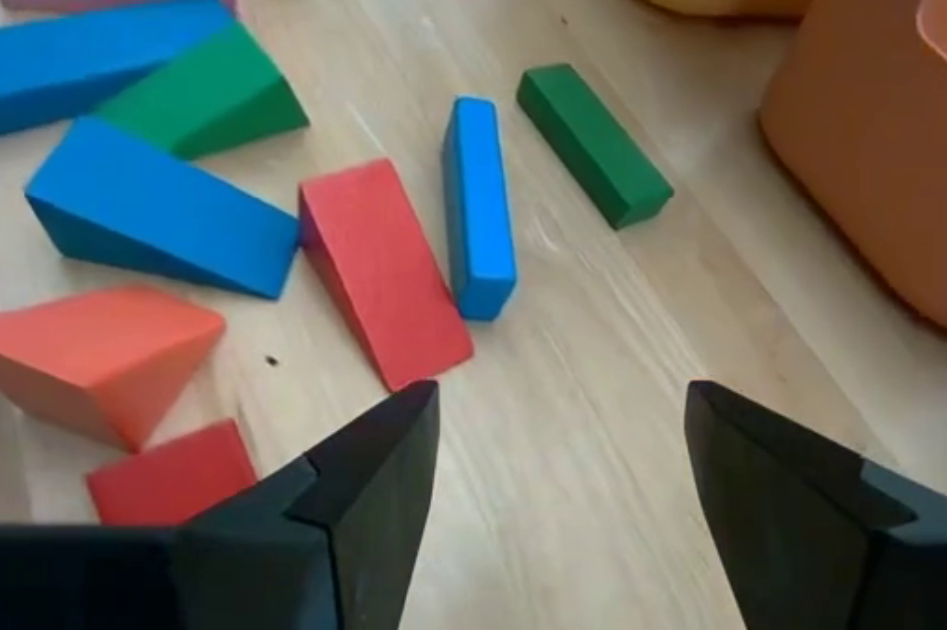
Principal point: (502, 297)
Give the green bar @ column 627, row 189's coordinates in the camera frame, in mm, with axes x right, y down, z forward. [44, -39, 221]
